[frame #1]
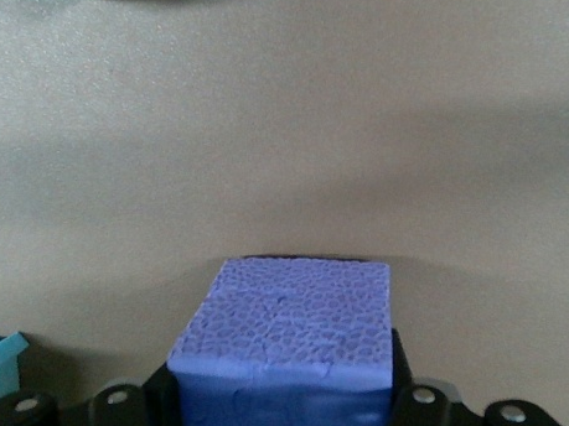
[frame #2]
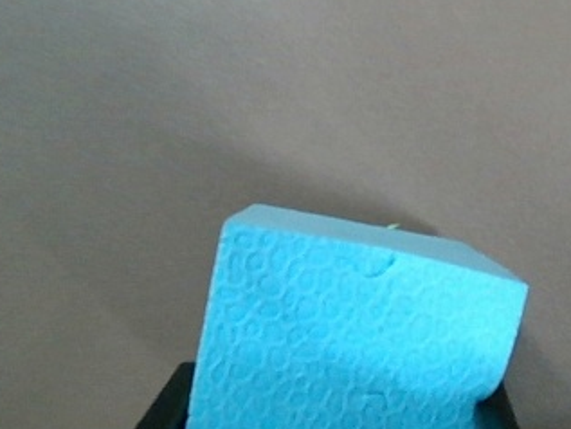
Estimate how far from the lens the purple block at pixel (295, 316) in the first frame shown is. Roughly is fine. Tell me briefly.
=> Close to 5 in.
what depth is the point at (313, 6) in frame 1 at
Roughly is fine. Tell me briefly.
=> It's 6 in away.
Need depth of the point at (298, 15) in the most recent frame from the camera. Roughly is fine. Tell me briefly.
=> About 8 in.
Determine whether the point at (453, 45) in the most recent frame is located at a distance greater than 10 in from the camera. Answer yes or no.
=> No.
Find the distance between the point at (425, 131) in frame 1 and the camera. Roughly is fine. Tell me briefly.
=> 6 in or so.
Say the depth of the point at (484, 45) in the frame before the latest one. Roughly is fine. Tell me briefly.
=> About 6 in from the camera.
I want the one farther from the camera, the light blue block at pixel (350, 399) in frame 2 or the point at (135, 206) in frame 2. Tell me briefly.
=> The farther one is the point at (135, 206) in frame 2.
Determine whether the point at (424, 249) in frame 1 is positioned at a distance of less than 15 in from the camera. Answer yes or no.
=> Yes.
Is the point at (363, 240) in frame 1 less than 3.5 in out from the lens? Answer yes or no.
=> No.
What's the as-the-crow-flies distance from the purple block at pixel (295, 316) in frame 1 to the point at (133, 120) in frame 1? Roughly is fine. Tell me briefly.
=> Estimated: 4 in.
